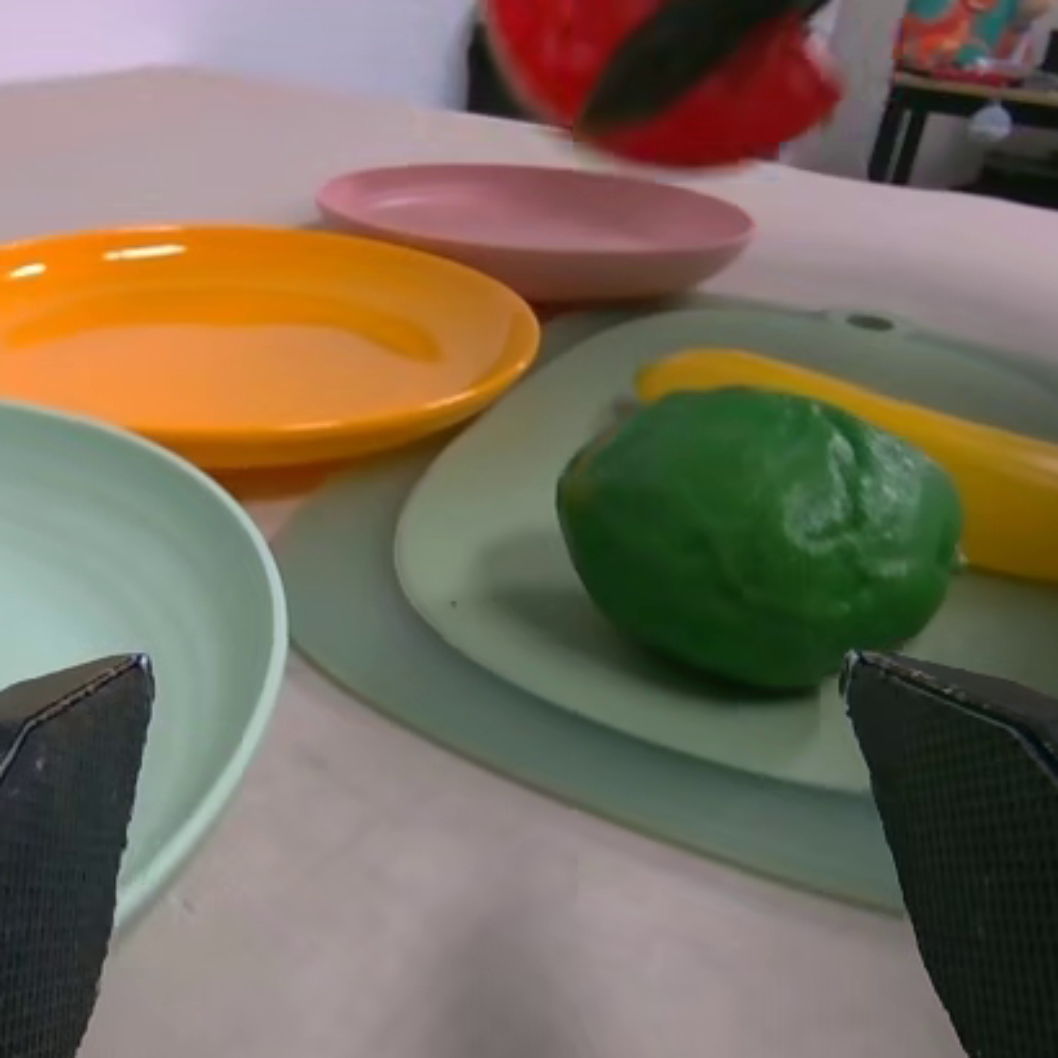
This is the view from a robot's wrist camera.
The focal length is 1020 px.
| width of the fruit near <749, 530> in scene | 64 mm |
